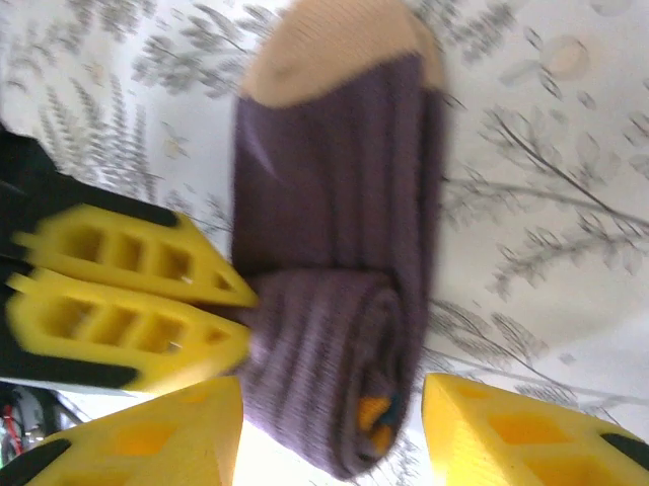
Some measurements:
Prompt: does the camera sit more than 4 cm from the floral counter located at [558, 152]
(Y/N)
Response: Y

Prompt: What's the distance from my viewpoint to the dark purple knitted sock located at [336, 201]? Roughly is fine.
Response: Roughly 13 cm.

Prompt: Between the spot at pixel [248, 47] and the spot at pixel [579, 27], how far is it? Roughly is fine.
Response: That's roughly 11 cm.

Prompt: More than 26 cm between the camera and the spot at pixel [452, 308]? (Y/N)
Response: N

Prompt: camera distance: the spot at pixel [579, 27] less than the spot at pixel [248, 47]? (Y/N)
Response: Y

Prompt: distance the dark purple knitted sock located at [336, 201] and the floral counter located at [558, 152]
Roughly is fine.
Response: They're about 6 cm apart.

